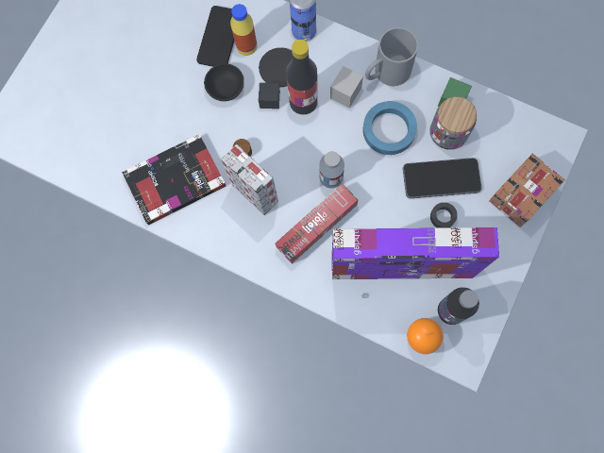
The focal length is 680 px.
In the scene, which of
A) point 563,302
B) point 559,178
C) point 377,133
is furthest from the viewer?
point 563,302

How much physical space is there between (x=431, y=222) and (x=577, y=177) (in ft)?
3.849

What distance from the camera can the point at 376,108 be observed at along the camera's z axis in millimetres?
1403

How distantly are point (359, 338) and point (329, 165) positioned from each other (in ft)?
3.421

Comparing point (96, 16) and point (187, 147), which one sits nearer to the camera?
point (187, 147)

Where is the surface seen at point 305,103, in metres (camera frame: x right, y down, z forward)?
(0.007, -0.249, 1.375)

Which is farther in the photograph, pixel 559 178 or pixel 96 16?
pixel 96 16

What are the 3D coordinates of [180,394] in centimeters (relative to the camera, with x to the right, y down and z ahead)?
(-38.7, 53.8, 217.5)

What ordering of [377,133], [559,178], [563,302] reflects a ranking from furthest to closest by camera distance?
[563,302], [377,133], [559,178]

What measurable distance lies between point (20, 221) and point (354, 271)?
151.5cm

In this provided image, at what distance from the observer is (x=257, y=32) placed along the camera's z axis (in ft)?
4.854

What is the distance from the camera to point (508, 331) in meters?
2.193

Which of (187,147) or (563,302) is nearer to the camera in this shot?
(187,147)

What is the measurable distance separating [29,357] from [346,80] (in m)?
1.475

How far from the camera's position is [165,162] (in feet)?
4.565

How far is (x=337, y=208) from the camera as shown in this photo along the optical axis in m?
1.338

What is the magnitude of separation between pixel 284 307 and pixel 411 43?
1.101 meters

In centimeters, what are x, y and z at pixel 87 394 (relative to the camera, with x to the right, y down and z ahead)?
(-68.9, 53.8, 218.4)

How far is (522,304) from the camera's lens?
221.3 centimetres

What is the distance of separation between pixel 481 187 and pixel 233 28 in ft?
1.950

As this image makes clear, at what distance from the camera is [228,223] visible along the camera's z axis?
1377 mm

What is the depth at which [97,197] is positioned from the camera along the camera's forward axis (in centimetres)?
139.9

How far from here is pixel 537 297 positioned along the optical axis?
2.217 m
